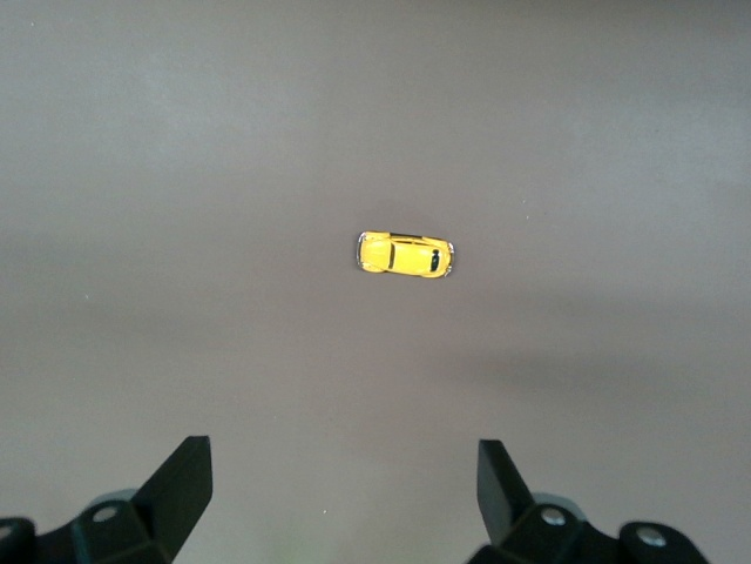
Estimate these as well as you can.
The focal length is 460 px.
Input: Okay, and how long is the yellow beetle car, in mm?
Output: around 112 millimetres
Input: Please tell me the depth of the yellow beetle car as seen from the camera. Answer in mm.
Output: around 520 millimetres
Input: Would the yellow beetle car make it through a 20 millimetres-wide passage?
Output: no
